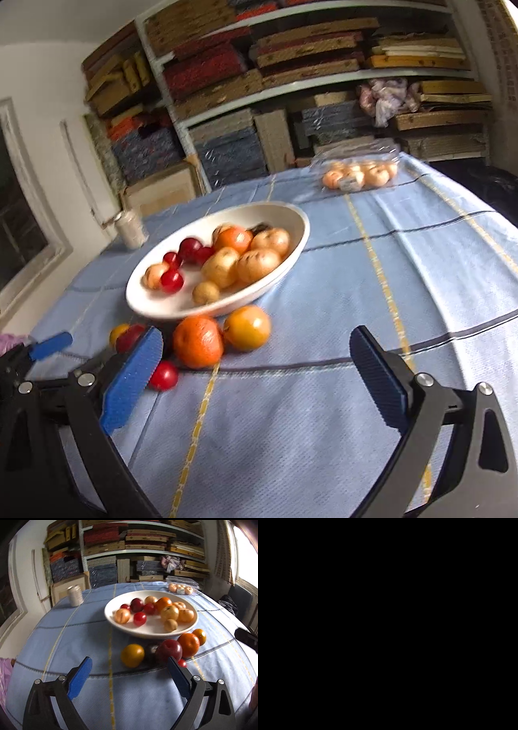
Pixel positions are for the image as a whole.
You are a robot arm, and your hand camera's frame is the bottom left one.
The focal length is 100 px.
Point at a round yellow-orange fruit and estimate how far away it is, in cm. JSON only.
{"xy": [132, 655], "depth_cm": 14.3}
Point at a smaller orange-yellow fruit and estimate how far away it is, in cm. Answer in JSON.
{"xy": [200, 636], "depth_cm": 16.0}
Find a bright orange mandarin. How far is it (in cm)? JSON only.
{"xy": [189, 644], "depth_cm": 14.4}
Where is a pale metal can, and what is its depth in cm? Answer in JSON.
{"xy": [75, 595], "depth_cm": 35.2}
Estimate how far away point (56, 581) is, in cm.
111.1
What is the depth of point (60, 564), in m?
0.969
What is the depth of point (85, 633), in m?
0.237
